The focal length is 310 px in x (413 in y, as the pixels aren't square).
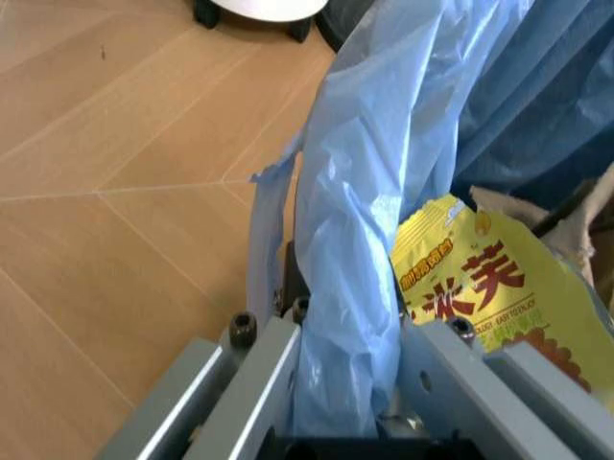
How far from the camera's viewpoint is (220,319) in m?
0.454

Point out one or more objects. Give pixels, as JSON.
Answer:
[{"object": "crinkly light blue bag", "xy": [365, 220]}]
